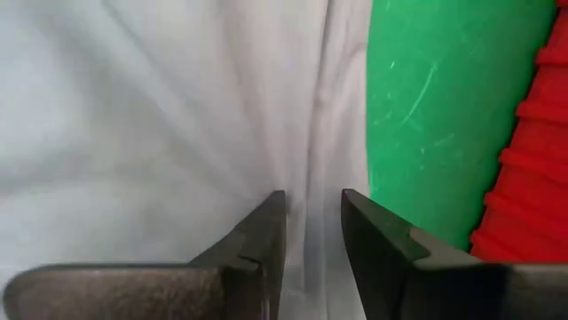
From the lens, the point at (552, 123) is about 0.169 metres away.
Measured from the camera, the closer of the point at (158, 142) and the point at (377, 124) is the point at (158, 142).
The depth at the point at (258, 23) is 0.108 metres.
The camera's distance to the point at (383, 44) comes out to 0.136 metres.
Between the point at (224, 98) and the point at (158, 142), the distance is 0.029 metres.
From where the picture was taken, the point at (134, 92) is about 0.099 metres away.
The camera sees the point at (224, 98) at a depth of 0.109 metres.
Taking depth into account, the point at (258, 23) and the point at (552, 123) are 0.181 metres apart.
